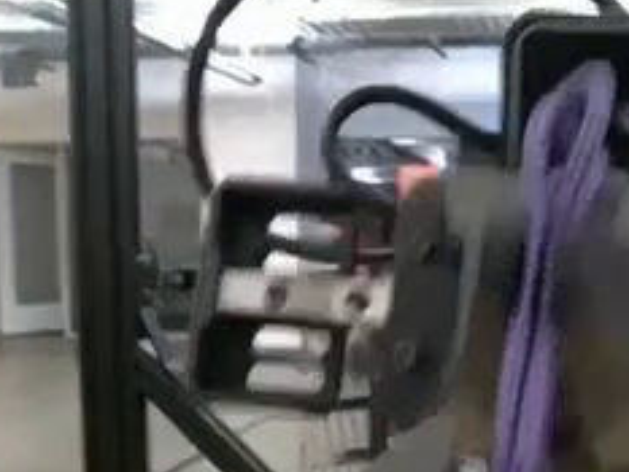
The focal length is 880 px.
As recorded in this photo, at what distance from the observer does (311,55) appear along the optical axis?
4.925m

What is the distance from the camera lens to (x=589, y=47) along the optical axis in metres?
0.211

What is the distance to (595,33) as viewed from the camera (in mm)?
210

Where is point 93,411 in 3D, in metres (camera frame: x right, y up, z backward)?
(-0.145, -0.120, -0.619)

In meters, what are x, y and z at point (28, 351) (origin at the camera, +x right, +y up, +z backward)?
(-1.772, -0.755, -5.944)

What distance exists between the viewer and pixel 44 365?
18.784 ft

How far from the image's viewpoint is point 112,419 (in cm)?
61.6

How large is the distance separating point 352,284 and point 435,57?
4783 millimetres

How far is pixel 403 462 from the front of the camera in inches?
3.46

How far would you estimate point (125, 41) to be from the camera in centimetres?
63.7

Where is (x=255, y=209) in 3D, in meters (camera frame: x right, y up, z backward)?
(-0.014, 0.006, -0.226)

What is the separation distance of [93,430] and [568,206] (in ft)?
1.763

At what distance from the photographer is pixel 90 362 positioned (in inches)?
24.36

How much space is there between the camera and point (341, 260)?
21.3cm
